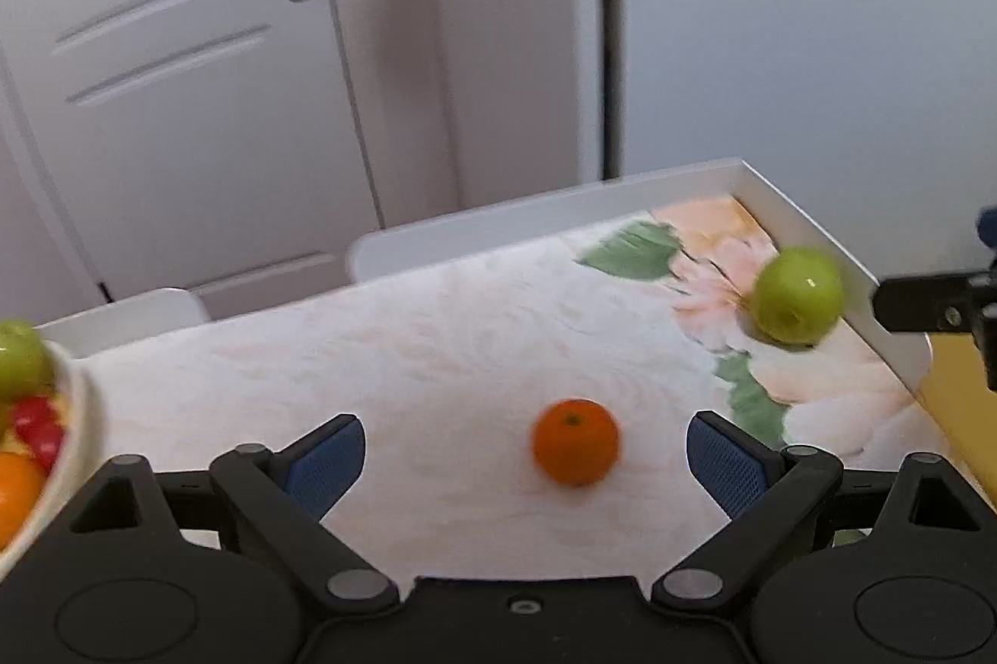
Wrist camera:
Let's figure out how wide the loose orange seen at (576, 441) is. Measure in millimeters. Roughly is fine.
Answer:
38 millimetres
When you look at this photo, can you tell me which of the two, the white panelled door seen at (152, 17) or the white bowl seen at (74, 449), is positioned farther away from the camera that took it?
Answer:
the white panelled door
Which has more distance from the camera: the loose orange seen at (576, 441) or the table seen at (420, 342)?
Answer:
the table
